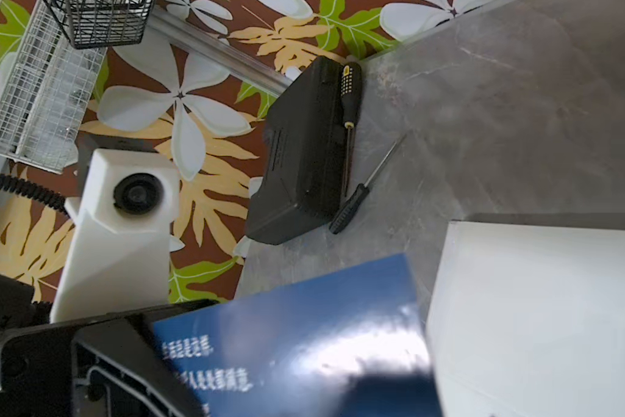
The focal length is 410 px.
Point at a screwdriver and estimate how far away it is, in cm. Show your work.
Position in the image: (358, 195)
Edges: (332, 233), (404, 134)
Size in pixels = √((404 - 332)² + (233 - 134)²) = 122 px
Actual size ≈ 14.8 cm
Depth = focal length × actual size / size in pixels = 410 × 14.8 / 122 = 49.7 cm
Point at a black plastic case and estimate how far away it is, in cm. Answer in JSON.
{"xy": [297, 198], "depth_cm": 52.1}
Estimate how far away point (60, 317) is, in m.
0.190
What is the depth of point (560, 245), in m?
0.274
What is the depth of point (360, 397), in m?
0.095
